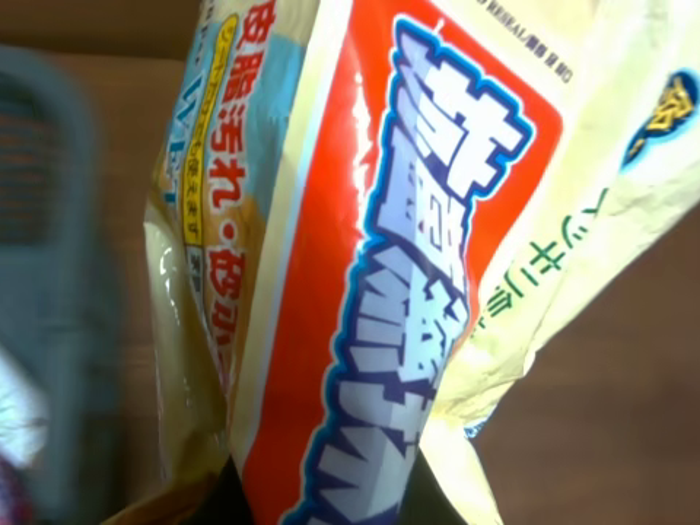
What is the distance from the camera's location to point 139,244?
1.717 ft

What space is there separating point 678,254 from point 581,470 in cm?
33.2

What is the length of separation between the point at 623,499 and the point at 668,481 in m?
0.06

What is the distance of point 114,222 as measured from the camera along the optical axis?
1.724 ft

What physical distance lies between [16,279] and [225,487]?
512 mm

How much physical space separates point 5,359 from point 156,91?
0.36 meters

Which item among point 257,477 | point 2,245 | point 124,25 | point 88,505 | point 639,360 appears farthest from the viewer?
point 639,360

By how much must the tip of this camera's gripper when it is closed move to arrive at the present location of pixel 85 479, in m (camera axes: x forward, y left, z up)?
(0.326, 0.239, -0.168)

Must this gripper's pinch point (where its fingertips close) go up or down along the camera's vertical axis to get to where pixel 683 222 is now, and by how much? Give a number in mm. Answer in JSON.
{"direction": "up", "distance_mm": 90}

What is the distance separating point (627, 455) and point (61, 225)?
0.67 meters

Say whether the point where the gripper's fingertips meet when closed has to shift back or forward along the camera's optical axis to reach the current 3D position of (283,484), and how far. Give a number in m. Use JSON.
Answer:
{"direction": "back", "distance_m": 0.032}

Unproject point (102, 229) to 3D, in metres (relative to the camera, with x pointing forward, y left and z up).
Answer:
(0.520, 0.283, 0.038)

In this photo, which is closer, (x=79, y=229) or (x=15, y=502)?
(x=15, y=502)

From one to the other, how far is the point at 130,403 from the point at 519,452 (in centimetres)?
42.7

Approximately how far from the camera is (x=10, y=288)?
1.491 feet

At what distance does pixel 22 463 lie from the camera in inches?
16.07

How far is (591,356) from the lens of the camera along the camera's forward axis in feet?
1.96

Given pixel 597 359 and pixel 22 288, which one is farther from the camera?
pixel 597 359

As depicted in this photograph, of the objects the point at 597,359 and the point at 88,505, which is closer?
the point at 88,505

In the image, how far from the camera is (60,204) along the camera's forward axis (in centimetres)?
40.7

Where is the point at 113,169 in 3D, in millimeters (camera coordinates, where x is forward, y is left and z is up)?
(544, 283, 111)

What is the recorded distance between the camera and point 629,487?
1.827 feet

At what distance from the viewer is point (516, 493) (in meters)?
0.53

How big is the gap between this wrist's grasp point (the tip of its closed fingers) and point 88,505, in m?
0.44

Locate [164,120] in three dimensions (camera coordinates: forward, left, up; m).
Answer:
(0.578, 0.234, 0.179)

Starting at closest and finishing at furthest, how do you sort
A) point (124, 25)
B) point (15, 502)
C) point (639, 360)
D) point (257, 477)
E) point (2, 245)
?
point (257, 477), point (15, 502), point (2, 245), point (124, 25), point (639, 360)

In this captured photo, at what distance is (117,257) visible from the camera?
20.20 inches
